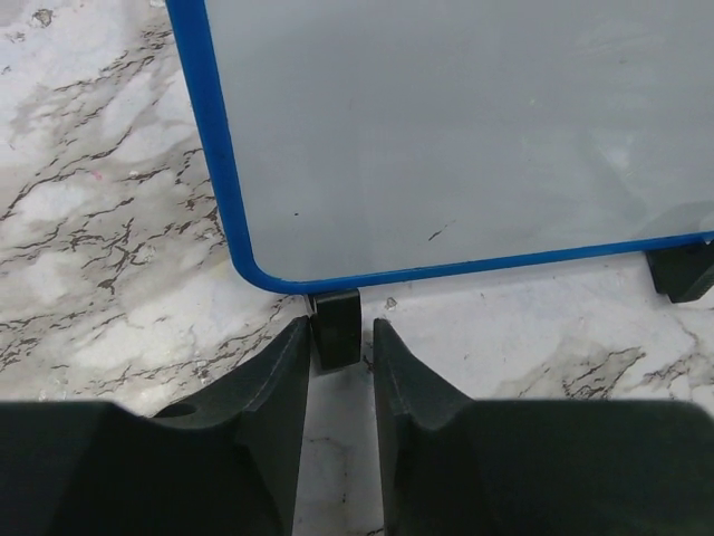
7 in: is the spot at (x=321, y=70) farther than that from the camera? Nope
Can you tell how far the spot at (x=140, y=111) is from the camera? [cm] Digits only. 16.0
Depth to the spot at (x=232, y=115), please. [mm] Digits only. 83
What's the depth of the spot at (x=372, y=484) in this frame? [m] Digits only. 0.146
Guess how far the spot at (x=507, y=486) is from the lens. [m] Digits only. 0.029
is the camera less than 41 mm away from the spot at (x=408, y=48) Nope
